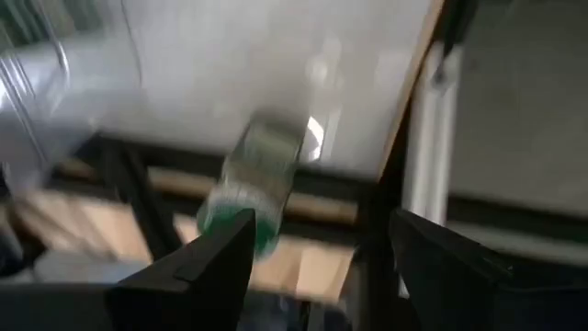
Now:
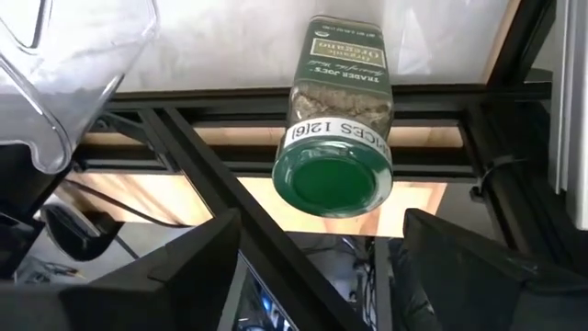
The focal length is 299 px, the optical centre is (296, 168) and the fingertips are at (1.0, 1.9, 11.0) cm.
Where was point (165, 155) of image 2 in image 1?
[119, 189]
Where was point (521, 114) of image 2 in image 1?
[387, 212]
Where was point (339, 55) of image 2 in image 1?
[264, 149]
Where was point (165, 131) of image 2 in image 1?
[124, 169]
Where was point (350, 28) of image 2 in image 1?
[278, 130]
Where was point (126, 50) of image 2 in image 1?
[112, 109]
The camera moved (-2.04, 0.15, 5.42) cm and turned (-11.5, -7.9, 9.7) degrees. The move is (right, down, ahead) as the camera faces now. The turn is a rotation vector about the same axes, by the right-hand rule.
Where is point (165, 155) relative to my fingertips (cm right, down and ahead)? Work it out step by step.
Same point in image 1: (119, 189)
Lens distortion: small
Without the rotation = (119, 189) rotated by (11.5, 7.9, -9.7) degrees = (172, 154)
Shift in x = 172 - 165 = 7 px, too small to triangulate
Depth ≈ 17.9 cm
Right of the camera = (x - centre x) × depth / focal length = (165 - 296) × 17.9 / 299 = -7.8 cm
Down from the camera = (y - centre y) × depth / focal length = (155 - 168) × 17.9 / 299 = -0.8 cm
From the fingertips = (right, down, depth) - fingertips = (-7.8, -0.8, 17.9) - (1.0, 1.9, 11.0) = (-8.8, -2.7, 6.9) cm
If I closed now, would that point be between the fingertips? no
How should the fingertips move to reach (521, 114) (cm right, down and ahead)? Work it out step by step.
Same point in image 1: (387, 212)
Lens distortion: small
Without the rotation = (387, 212) rotated by (11.5, 7.9, -9.7) degrees = (435, 132)
Shift in x = 435 - 521 = -86 px
Pixels from centre = 435 - 296 = 139 px
Depth = (focal length × move right - pixels from centre × move ahead) / shift = (299 × (-2.04) - 139 × 5.42) / (-86) = (-609.96 - 753.38) / (-86) = -1363.34 / (-86) = 15.9 cm
Right of the camera ≈ 12.2 cm
Down from the camera ≈ -2.9 cm
From the fingertips = (right, down, depth) - fingertips = (12.2, -2.9, 15.9) - (1.0, 1.9, 11.0) = (11.2, -4.8, 4.9) cm
If I closed now, would that point be between the fingertips? no
